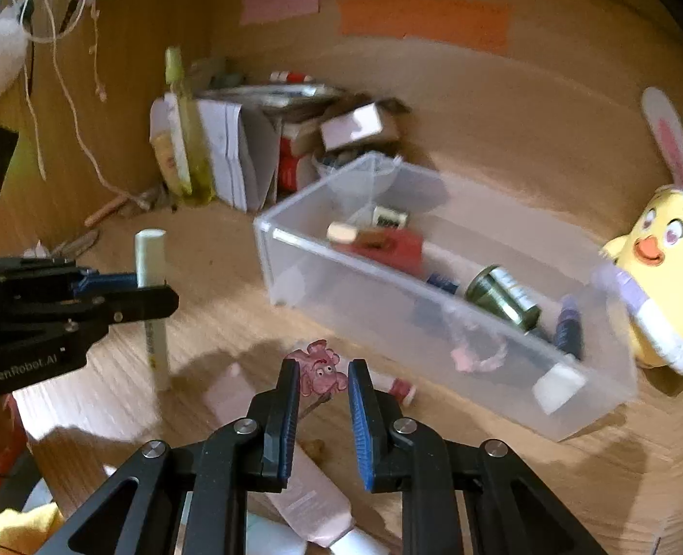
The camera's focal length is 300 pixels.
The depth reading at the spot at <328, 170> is 316 mm.
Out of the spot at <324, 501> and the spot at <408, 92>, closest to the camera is the spot at <324, 501>.
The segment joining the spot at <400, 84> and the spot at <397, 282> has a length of 291 mm.
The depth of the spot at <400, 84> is 307 mm.
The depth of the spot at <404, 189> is 283 mm.
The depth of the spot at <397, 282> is 149 mm.
